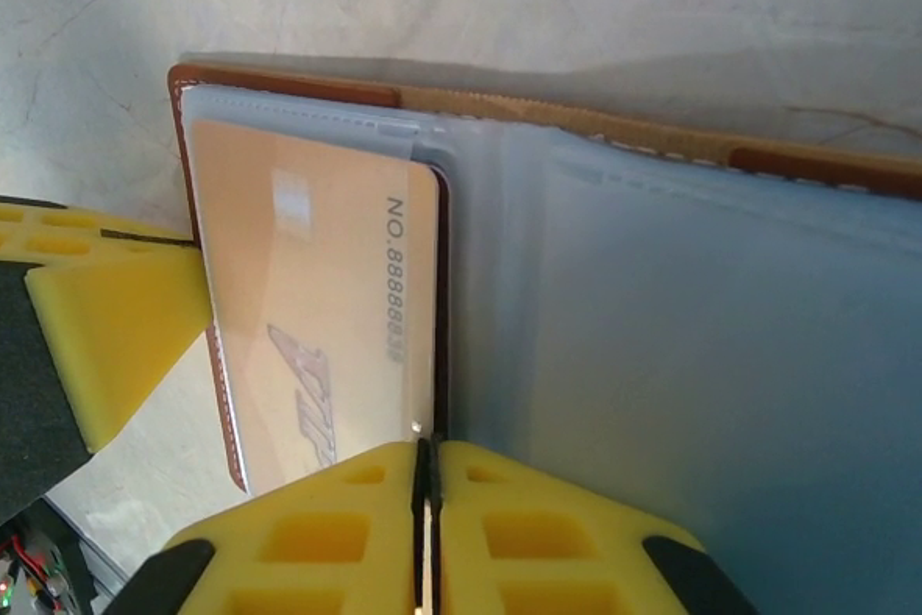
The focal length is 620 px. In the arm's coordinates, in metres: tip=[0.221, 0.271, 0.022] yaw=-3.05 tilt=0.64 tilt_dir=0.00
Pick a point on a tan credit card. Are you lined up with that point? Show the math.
Tan credit card: at (317, 231)
Going straight down, the gripper lands at: (455, 443)
Error right in the image ≈ -0.023 m
Error up in the image ≈ 0.033 m
Image right, in the arm's axes = (cos(yaw), sin(yaw)) = (cos(-3.05), sin(-3.05)) = (-0.996, -0.091)
Image up, in the arm's axes = (-sin(yaw), cos(yaw)) = (0.091, -0.996)
Move = error right · image right + error up · image up = -0.023 · (-0.996, -0.091) + 0.033 · (0.091, -0.996) = (0.026, -0.031) m
Goal = tip + move = (0.221, 0.271) + (0.026, -0.031) = (0.247, 0.240) m
Distance to move = √(0.026² + (-0.031)²) = 0.040 m
Lined up (within 0.02 m)? 0.040 ≥ 0.02, so no
